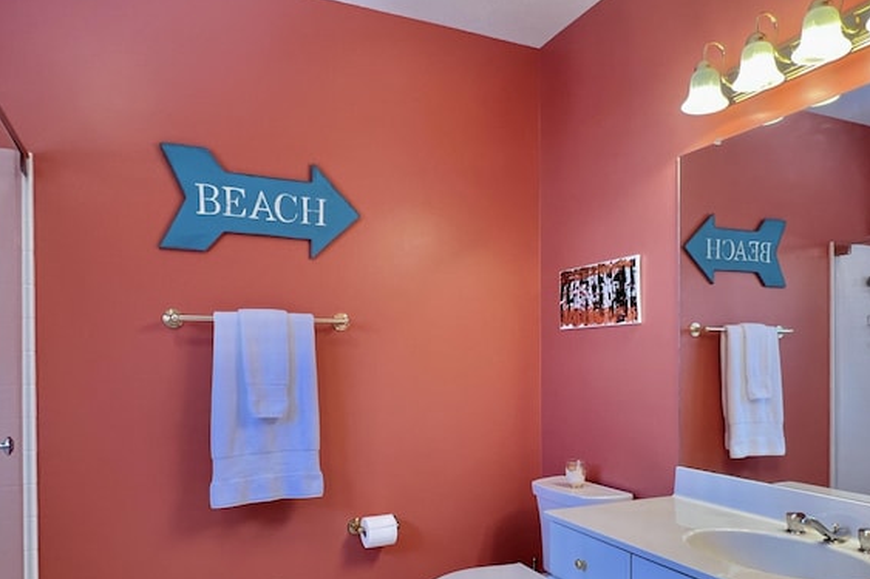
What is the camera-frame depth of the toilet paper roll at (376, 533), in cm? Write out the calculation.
Opposite edges: (359, 531), (398, 531)
Actual span across the view ≈ 14.8 cm
Span in pixels = 398 - 359 = 39 px
Focal length ≈ 620 px
Depth = focal length * actual span / span in pixels = 620 * 14.8 / 39 = 235.3 cm
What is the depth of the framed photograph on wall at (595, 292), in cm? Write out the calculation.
Opposite edges: (558, 292), (641, 292)
Actual span across the view ≈ 31.0 cm
Span in pixels = 641 - 558 = 83 px
Depth = focal length * actual span / span in pixels = 620 * 31.0 / 83 = 231.6 cm
